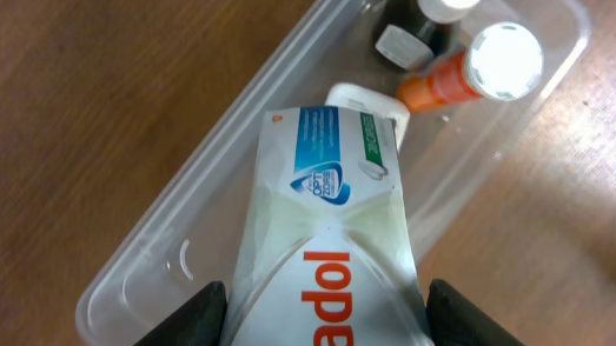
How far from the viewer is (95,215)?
12.36 inches

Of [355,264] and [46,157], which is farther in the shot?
[46,157]

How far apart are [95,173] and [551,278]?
386 mm

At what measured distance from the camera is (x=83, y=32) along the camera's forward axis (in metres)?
0.306

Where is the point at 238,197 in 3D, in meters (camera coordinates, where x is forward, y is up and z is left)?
(0.310, -0.019, 0.055)

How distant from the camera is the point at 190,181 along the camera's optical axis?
237 mm

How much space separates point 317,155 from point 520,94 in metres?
0.116

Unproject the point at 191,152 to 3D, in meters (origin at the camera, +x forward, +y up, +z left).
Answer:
(0.310, 0.017, 0.092)

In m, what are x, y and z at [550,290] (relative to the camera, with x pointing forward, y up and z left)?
(0.314, -0.100, -0.207)

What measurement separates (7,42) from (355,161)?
0.337 metres

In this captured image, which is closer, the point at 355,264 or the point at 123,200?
the point at 355,264

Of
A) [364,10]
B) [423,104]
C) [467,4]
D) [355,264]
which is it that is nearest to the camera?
[355,264]

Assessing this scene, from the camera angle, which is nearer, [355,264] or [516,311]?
[355,264]

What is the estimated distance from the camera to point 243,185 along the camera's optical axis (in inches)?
12.17

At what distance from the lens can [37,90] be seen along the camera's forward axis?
30.9 cm

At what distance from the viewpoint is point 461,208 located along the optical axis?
1.019ft

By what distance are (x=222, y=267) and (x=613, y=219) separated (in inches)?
13.09

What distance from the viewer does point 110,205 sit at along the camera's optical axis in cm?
31.3

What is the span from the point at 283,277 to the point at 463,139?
266 mm

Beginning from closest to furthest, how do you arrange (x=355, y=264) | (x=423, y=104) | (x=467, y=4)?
(x=355, y=264) → (x=467, y=4) → (x=423, y=104)

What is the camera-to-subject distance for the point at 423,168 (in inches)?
12.16

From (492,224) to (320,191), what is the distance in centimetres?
26.7

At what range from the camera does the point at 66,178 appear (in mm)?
312
